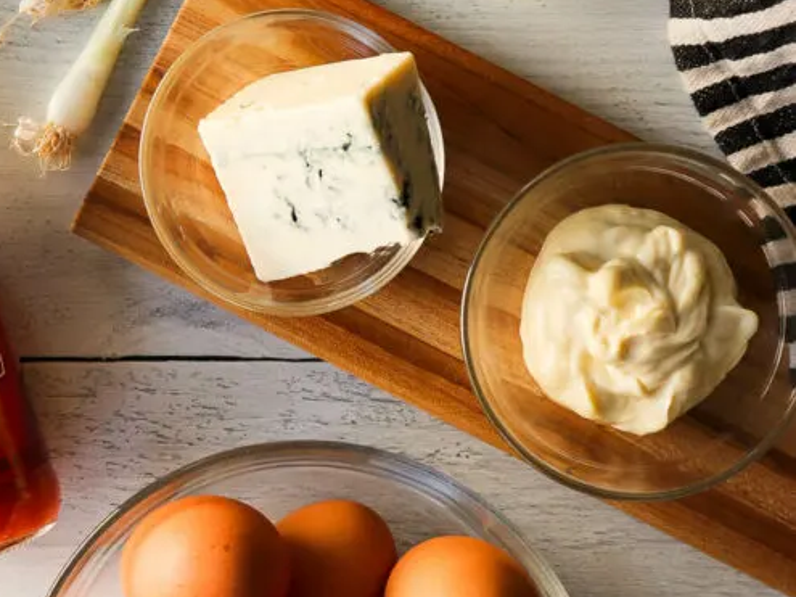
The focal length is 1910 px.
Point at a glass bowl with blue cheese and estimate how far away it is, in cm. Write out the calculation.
Location: (291, 163)
Opposite edges: (205, 36), (377, 288)
Size in pixels = sqrt((377 - 205)**2 + (288 - 36)**2) = 305 px
Actual size ~ 8.5 cm
Depth = focal length * actual size / size in pixels = 1910 * 8.5 / 305 = 53.2 cm
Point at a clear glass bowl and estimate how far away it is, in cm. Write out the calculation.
Location: (195, 177)
Opposite edges: (242, 18), (261, 309)
Size in pixels = sqrt((261 - 242)**2 + (309 - 18)**2) = 292 px
Actual size ~ 8.4 cm
Depth = focal length * actual size / size in pixels = 1910 * 8.4 / 292 = 54.9 cm
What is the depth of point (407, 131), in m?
0.518
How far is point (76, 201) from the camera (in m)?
0.568
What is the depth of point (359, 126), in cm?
50.3
